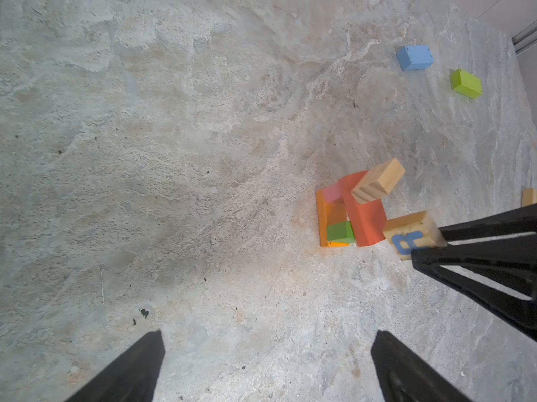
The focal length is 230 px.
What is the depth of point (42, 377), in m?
0.148
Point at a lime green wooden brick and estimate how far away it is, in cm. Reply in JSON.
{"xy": [466, 84], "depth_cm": 39.2}
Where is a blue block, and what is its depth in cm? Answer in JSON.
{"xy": [414, 56], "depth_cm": 34.8}
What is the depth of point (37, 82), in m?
0.176
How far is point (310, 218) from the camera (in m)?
0.246
